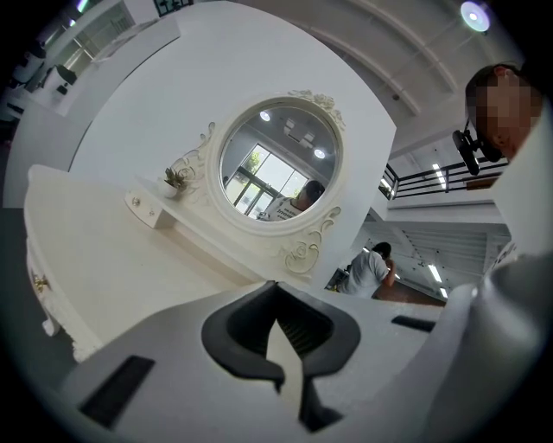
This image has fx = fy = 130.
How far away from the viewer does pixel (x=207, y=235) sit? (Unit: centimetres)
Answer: Roughly 32.9 centimetres.
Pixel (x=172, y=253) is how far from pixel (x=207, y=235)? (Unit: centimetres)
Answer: Estimated: 10.7 centimetres.
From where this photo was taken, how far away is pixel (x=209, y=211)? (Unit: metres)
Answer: The camera is 0.428 metres from pixel (x=209, y=211).
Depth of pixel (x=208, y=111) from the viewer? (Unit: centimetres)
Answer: Close to 40.2 centimetres.
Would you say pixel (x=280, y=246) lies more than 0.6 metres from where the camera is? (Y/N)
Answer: N
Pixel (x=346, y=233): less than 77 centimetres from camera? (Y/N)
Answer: Y
